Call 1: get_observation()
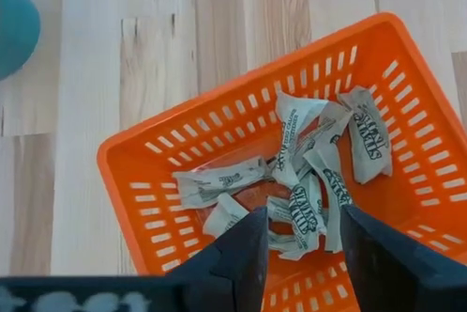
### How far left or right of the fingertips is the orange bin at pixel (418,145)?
Right 6.0 centimeters.

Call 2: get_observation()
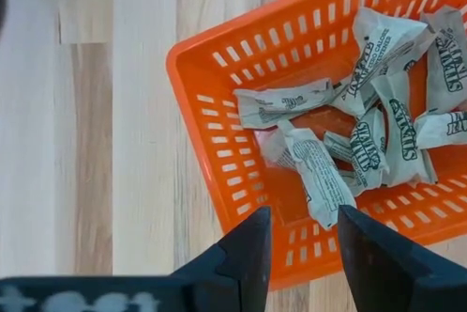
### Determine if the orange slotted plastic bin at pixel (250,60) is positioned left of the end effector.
Yes.

